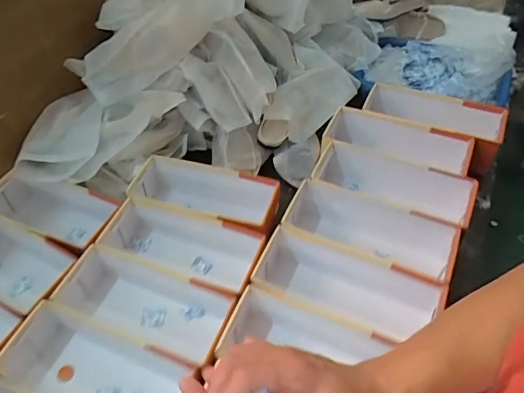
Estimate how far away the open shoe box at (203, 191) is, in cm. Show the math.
Opposite edges: (138, 171), (277, 210)
True span ≈ 28.6 cm
Span in the image = √((277 − 138)² + (210 − 171)²) = 144 px
Focal length ≈ 430 px
Distance from the camera = focal length × true span ÷ span in the image = 430 × 28.6 ÷ 144 = 85.4 cm
